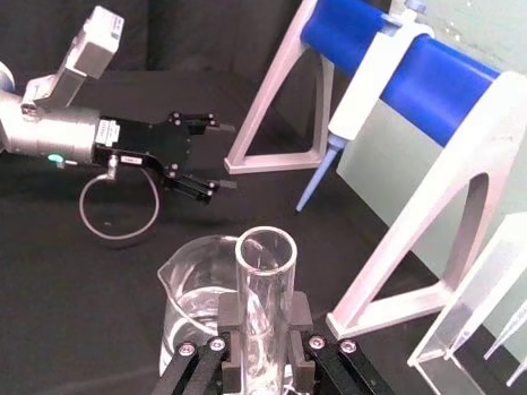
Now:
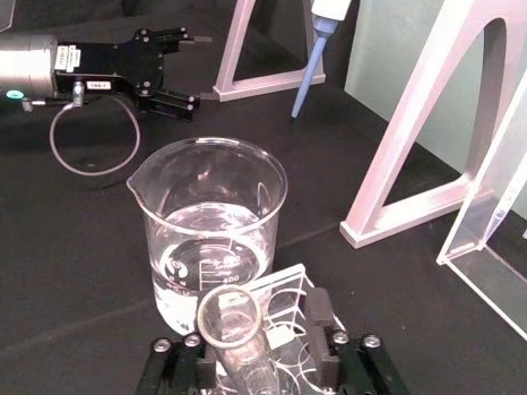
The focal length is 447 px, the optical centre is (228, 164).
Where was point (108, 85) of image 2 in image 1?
[139, 161]
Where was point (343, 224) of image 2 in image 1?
[329, 316]
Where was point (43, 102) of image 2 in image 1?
[75, 163]
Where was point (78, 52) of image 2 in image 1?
[117, 128]
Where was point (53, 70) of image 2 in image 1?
[94, 143]
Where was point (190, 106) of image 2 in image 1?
[210, 192]
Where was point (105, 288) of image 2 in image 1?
[114, 350]
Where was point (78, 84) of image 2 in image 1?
[114, 157]
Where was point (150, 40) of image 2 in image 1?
[181, 123]
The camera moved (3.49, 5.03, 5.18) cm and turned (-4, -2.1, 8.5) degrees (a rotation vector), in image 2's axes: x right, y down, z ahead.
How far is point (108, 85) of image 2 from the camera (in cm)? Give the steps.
Match in image 1: (139, 161)
Lens distortion: small
Without the rotation = (139, 161) rotated by (4, 2.1, -8.5) degrees = (154, 142)
Shift in y = 142 - 85 = 57 px
Pixels from centre = 142 - 164 = -22 px
Depth = (focal length * move down - pixels from centre * move ahead) / shift = (447 * 5.03 - (-22) * 5.18) / 57 = (2248.41 - (-113.96)) / 57 = 2362.37 / 57 = 41.4 cm
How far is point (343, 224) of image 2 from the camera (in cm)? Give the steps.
Match in image 1: (329, 316)
Lens distortion: small
Without the rotation = (329, 316) rotated by (4, 2.1, -8.5) degrees = (363, 266)
Shift in y = 266 - 224 = 42 px
Pixels from centre = 266 - 164 = 102 px
Depth = (focal length * move down - pixels from centre * move ahead) / shift = (447 * 5.03 - 102 * 5.18) / 42 = (2248.41 - 528.36) / 42 = 1720.05 / 42 = 41.0 cm
